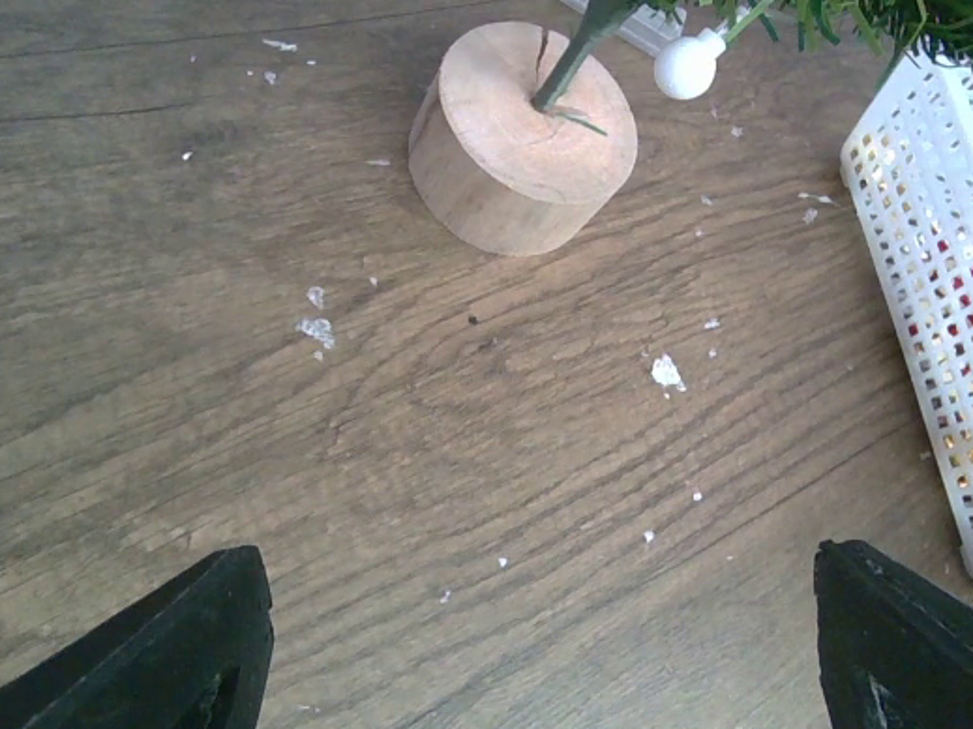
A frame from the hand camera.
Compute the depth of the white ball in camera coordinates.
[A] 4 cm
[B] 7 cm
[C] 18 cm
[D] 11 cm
C
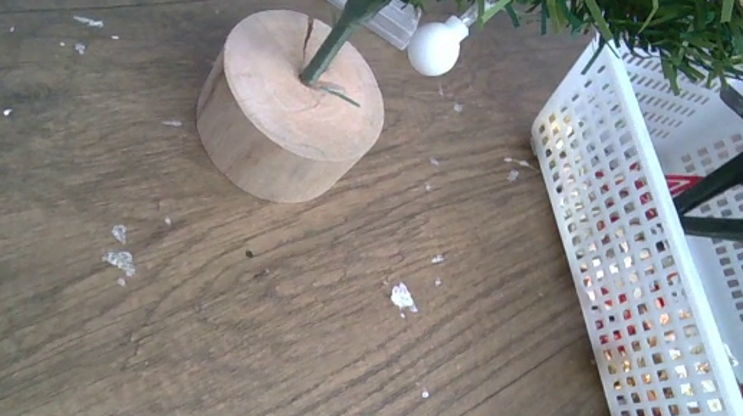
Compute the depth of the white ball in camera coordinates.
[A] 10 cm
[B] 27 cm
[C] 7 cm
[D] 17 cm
D
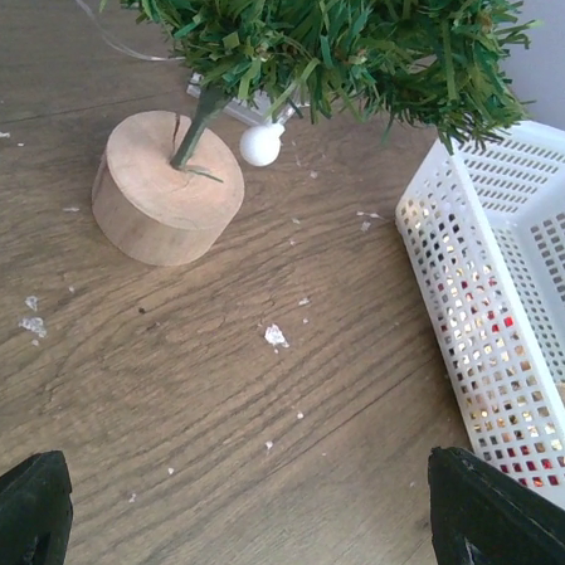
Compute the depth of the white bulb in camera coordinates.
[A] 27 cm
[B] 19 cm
B
